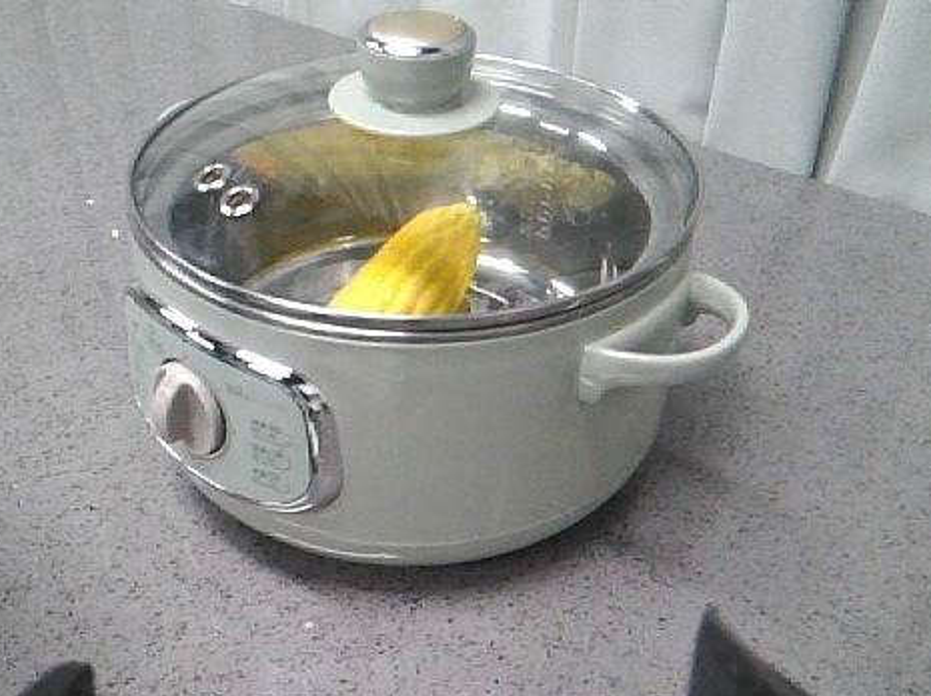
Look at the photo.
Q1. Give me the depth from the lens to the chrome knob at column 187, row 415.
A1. Approximately 0.379 m.

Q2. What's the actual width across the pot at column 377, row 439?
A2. Approximately 0.244 m.

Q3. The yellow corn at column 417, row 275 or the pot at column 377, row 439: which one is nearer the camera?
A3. The pot.

